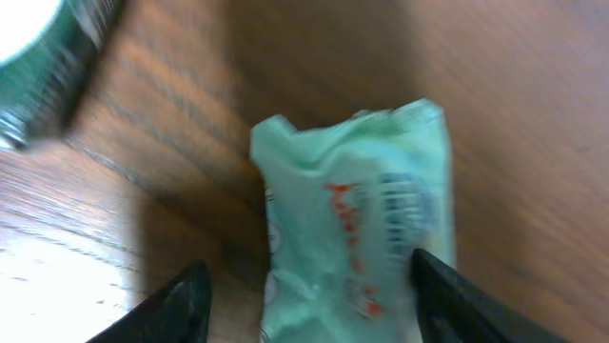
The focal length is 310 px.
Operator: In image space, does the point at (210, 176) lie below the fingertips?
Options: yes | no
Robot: no
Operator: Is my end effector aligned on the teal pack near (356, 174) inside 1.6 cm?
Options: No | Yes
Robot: No
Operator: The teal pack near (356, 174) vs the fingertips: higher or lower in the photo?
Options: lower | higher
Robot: higher
